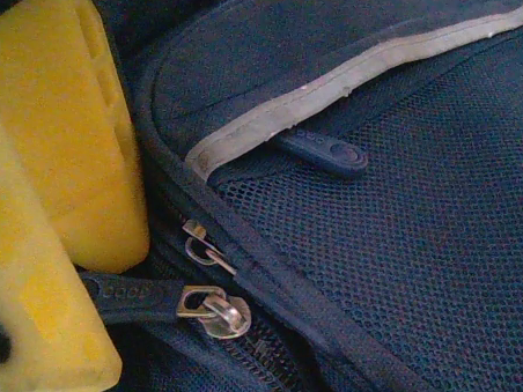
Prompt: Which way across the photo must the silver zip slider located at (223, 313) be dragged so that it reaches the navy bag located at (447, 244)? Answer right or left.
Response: right

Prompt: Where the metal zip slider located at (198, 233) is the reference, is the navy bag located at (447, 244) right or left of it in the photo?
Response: right

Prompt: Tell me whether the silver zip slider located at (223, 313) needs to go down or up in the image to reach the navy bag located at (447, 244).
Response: up

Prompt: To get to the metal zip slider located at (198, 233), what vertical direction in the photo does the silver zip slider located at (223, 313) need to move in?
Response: up

